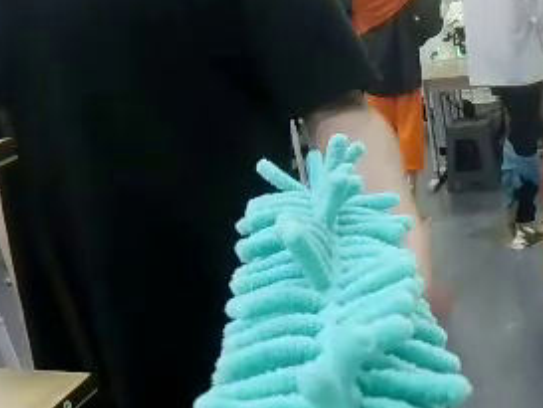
### depth check: pixel <542, 225> beyond pixel <102, 148>?
Yep

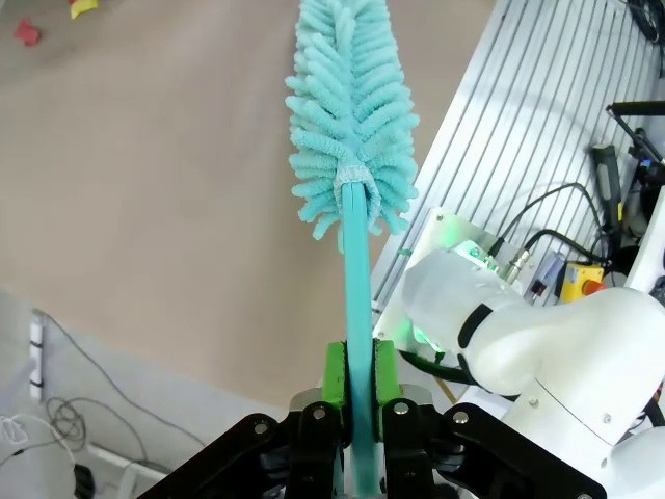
### depth check: pixel <562, 382> beyond pixel <322, 425>?
Yep

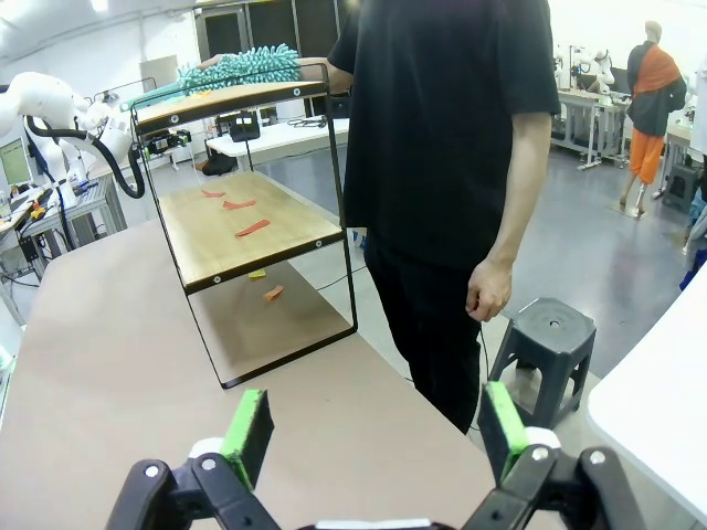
### depth check: pixel <369, 297> beyond pixel <99, 495>?
Yep

